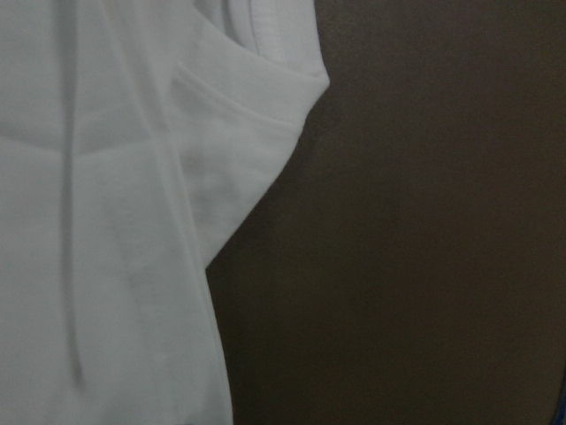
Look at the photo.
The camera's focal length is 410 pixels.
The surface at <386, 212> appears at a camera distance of 182 millimetres.
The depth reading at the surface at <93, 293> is 141 millimetres.
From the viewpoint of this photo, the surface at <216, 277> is 158 millimetres away.
